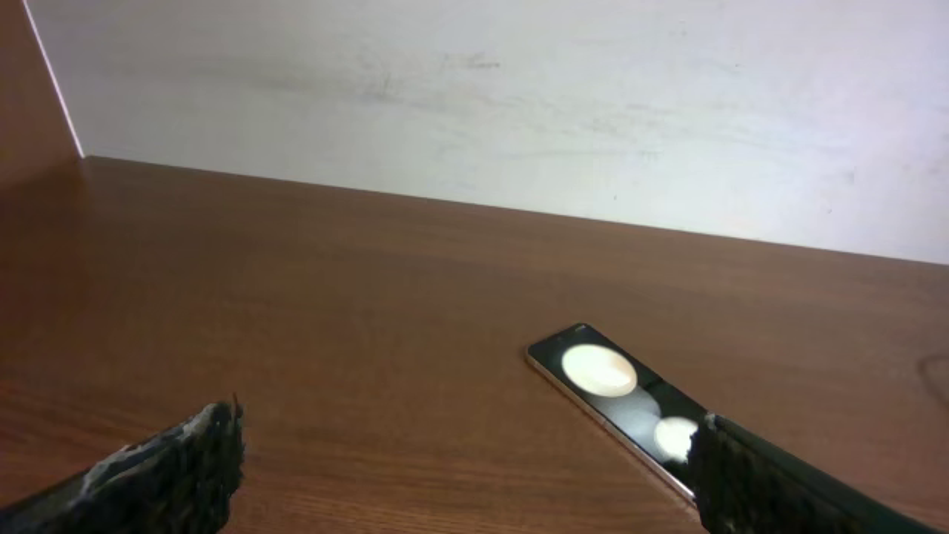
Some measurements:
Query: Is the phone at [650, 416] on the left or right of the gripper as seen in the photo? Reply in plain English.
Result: To reach the phone at [650, 416], the hand has to go right.
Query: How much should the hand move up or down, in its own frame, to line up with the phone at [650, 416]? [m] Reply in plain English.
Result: In the gripper frame, the vertical correction needed to align with the phone at [650, 416] is 0.165 metres down.
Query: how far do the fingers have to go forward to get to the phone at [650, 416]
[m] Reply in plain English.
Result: To be level with the phone at [650, 416], the gripper must still advance 0.181 metres.
